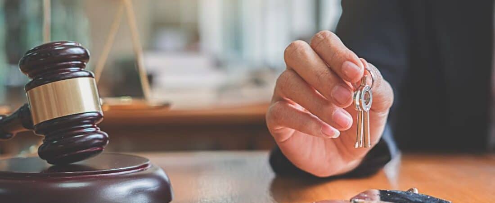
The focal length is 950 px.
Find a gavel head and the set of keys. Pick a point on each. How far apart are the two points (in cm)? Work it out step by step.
Gavel head: at (63, 102), depth: about 66.8 cm
Set of keys: at (364, 110), depth: about 66.4 cm
Offset in the image plane: about 21.2 cm
Depth offset = 66.8 - 66.4 = 0.4 cm
Distance = sqrt(offset in the image plane^2 + depth offset^2) = sqrt(21.2^2 + 0.4^2) = 21.2 cm
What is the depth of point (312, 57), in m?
0.691
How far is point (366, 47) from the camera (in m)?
0.963
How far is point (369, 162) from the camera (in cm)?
85.4
